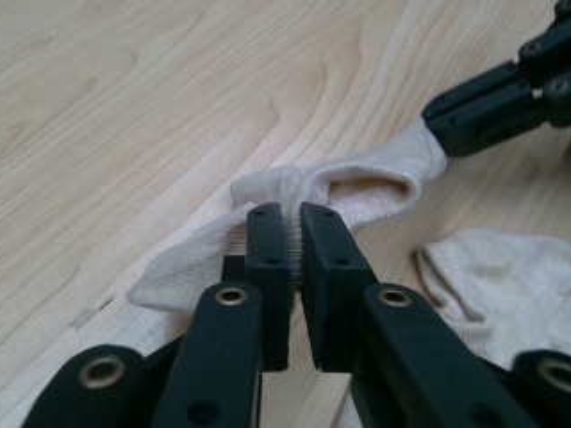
**Need depth of point [59, 353] from the camera.**
13.4 cm

**Need depth of point [270, 238] from the camera.**
9.1 cm

**Need depth of the held sock near [338, 191] from the camera.**
15.2 cm

**Need depth of point [256, 123] from the camera.**
20.9 cm

**Need depth of point [268, 234] from the camera.**
9.3 cm

**Need depth of point [507, 202] from the camera.**
19.1 cm

**From the camera, how far is point [332, 364]?**
8.3 cm

